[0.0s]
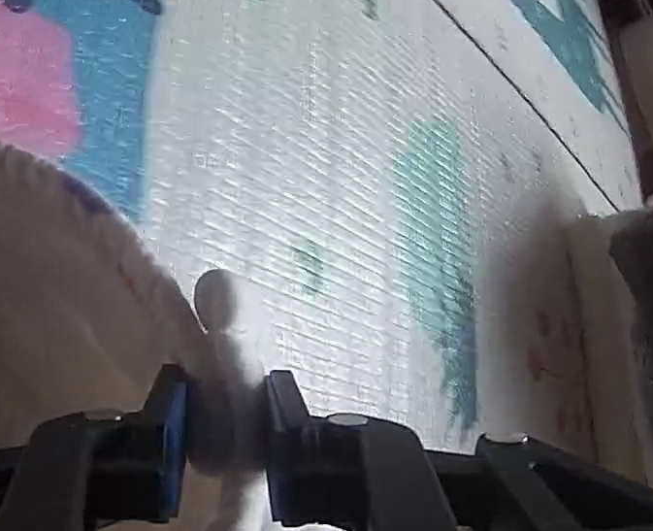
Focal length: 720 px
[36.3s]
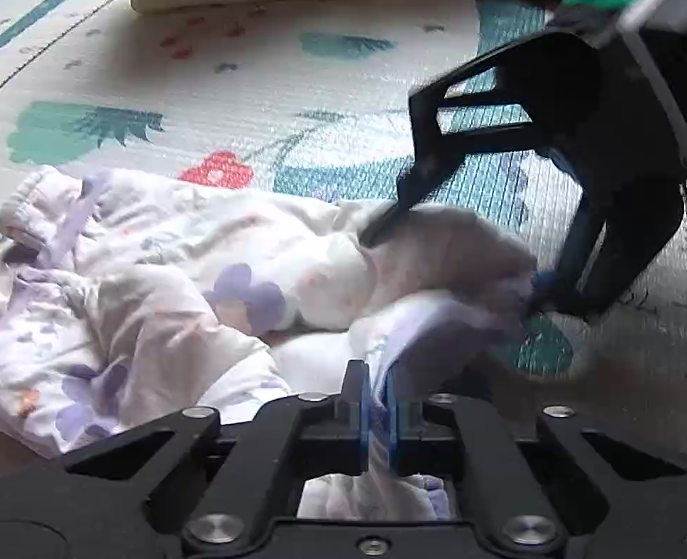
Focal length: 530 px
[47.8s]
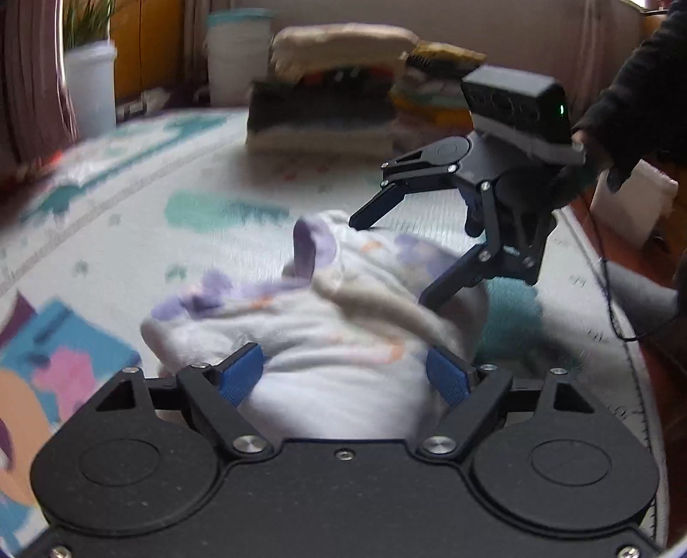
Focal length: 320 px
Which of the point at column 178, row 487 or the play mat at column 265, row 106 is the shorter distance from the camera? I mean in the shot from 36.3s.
The point at column 178, row 487.
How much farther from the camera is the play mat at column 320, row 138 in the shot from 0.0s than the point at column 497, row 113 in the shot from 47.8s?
16.5 centimetres.
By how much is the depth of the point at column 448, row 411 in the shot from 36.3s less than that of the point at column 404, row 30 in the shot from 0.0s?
35.3 centimetres.
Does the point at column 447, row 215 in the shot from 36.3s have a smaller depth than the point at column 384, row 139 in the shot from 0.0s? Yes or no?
Yes.
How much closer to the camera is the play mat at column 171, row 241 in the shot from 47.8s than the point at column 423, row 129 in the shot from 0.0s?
10.8 centimetres.
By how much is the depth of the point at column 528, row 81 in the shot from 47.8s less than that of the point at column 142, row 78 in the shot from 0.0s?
11.4 centimetres.
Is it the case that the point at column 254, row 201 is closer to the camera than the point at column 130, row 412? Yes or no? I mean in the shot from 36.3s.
No.
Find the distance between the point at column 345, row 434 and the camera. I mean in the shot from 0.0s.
10.4 centimetres.
